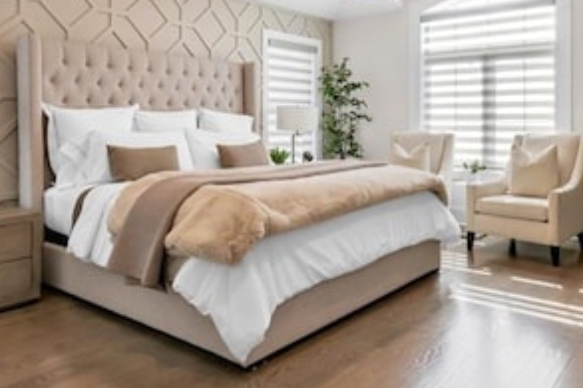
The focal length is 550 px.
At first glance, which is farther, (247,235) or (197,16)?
(197,16)

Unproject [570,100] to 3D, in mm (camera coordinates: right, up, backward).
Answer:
(2541, 853, -4770)

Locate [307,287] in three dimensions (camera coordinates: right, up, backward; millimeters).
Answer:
(87, -433, -2738)

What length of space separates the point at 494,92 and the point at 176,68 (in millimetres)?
3100

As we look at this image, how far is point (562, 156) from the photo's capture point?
14.6 feet

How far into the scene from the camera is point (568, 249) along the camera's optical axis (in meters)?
4.60

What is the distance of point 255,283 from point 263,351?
36cm

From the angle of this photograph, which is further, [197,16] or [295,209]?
[197,16]

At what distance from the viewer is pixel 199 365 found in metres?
2.65

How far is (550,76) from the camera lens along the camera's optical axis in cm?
491

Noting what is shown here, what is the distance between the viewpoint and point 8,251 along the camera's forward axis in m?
3.37

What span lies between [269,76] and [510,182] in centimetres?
272

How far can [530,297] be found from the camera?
344 cm

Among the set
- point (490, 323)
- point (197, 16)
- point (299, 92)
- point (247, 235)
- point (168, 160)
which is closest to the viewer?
point (247, 235)

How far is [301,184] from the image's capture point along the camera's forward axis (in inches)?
116

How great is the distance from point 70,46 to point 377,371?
10.1ft

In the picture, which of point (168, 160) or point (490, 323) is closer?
point (490, 323)

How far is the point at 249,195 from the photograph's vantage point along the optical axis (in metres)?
2.59

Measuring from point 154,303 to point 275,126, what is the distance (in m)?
3.20

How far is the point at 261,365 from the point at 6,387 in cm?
106

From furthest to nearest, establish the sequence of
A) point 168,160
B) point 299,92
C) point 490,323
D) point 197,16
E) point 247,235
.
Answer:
point 299,92, point 197,16, point 168,160, point 490,323, point 247,235

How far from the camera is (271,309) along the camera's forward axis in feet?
8.29

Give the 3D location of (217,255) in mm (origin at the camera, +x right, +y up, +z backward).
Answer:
(-299, -243, -2383)
